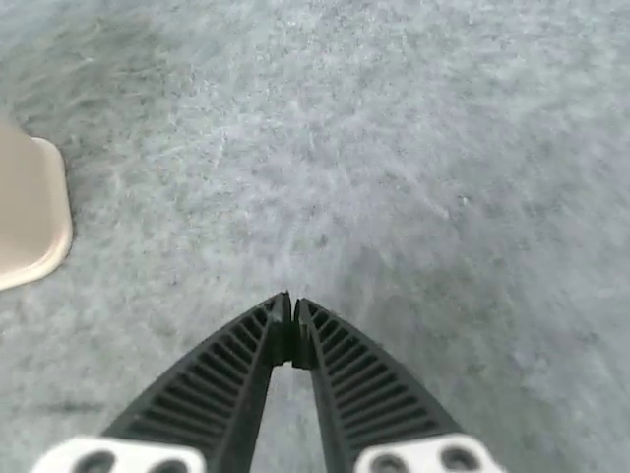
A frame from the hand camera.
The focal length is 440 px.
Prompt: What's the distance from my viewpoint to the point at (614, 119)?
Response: I'd say 189 mm.

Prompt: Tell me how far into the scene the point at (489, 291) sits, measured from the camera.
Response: I'd estimate 170 mm.

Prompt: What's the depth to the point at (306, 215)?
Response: 189 mm.

